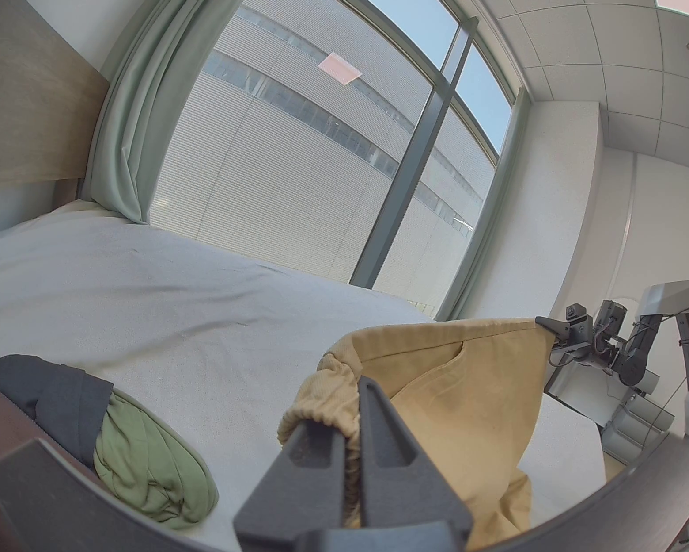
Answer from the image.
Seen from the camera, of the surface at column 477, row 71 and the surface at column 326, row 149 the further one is the surface at column 477, row 71.
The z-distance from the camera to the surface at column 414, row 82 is 1.26 metres.
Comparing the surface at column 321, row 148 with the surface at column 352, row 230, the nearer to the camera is the surface at column 321, row 148.
